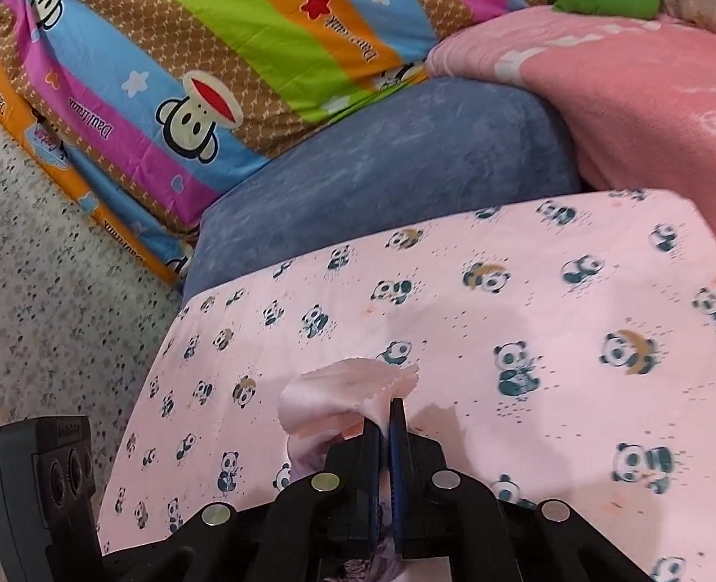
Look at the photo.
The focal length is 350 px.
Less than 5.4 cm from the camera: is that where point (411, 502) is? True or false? false
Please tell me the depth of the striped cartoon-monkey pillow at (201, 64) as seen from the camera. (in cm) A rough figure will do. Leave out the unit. 59
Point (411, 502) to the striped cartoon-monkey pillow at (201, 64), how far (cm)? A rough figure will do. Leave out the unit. 83
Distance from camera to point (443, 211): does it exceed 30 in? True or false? false
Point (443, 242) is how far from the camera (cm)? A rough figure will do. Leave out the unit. 29
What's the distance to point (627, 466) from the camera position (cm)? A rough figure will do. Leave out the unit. 12
